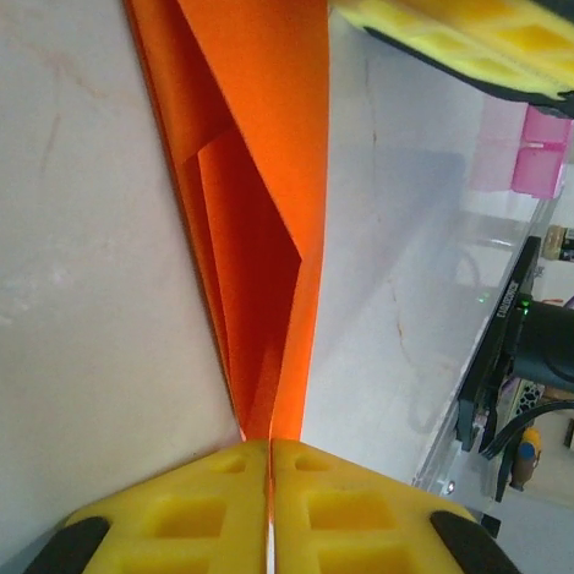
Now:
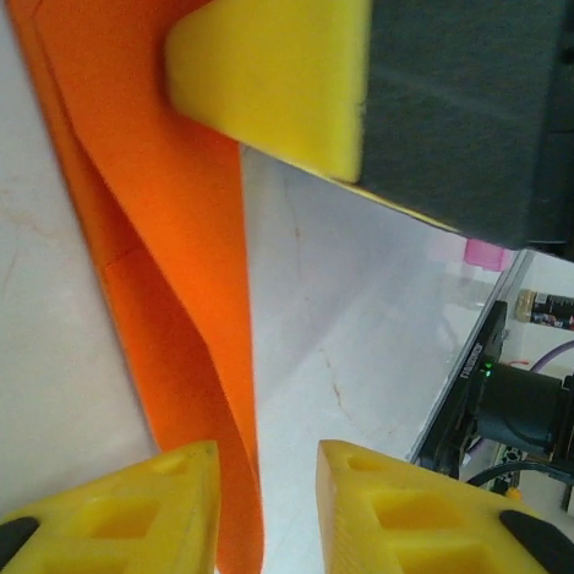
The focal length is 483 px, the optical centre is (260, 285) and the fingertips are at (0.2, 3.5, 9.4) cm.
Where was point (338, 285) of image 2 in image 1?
[407, 207]
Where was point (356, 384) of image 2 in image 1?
[416, 323]
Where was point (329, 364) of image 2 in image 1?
[395, 298]
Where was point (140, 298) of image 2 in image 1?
[223, 197]
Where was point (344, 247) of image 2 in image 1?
[415, 162]
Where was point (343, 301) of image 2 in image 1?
[410, 228]
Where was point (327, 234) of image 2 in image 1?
[401, 143]
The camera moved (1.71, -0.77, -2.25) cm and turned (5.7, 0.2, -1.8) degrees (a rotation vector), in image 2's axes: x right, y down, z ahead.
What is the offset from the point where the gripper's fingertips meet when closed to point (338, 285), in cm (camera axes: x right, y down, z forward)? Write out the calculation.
Match in image 1: (407, 207)
Lens distortion: small
Corrected for the turn = (407, 207) rotated by (-5.7, -0.2, 1.8) degrees = (405, 260)
Parallax in x = 405 - 338 = 67 px
Pixels from centre = 405 - 260 = 145 px
Depth = (focal length × move right - pixels from centre × move ahead) / parallax = (483 × 1.71 - 145 × (-2.25)) / 67 = (825.93 - (-326.25)) / 67 = 1152.18 / 67 = 17.2 cm
Right of the camera = (x - centre x) × depth / focal length = (338 - 260) × 17.2 / 483 = 2.8 cm
Down from the camera = (y - centre y) × depth / focal length = (285 - 285) × 17.2 / 483 = 0.0 cm
From the fingertips = (right, down, depth) - fingertips = (2.8, 0.0, 17.2) - (0.2, 3.5, 9.4) = (2.6, -3.5, 7.8) cm
Between the fingers? no
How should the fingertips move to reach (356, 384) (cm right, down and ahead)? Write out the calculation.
Match in image 1: (416, 323)
Lens distortion: small
Corrected for the turn = (416, 323) rotated by (-5.7, -0.2, 1.8) degrees = (414, 377)
Parallax in x = 414 - 356 = 58 px
Pixels from centre = 414 - 260 = 154 px
Depth = (focal length × move right - pixels from centre × move ahead) / parallax = (483 × 1.71 - 154 × (-2.25)) / 58 = (825.93 - (-346.5)) / 58 = 1172.43 / 58 = 20.2 cm
Right of the camera = (x - centre x) × depth / focal length = (356 - 260) × 20.2 / 483 = 4.0 cm
Down from the camera = (y - centre y) × depth / focal length = (384 - 285) × 20.2 / 483 = 4.1 cm
From the fingertips = (right, down, depth) - fingertips = (4.0, 4.1, 20.2) - (0.2, 3.5, 9.4) = (3.8, 0.6, 10.8) cm
Between the fingers? no
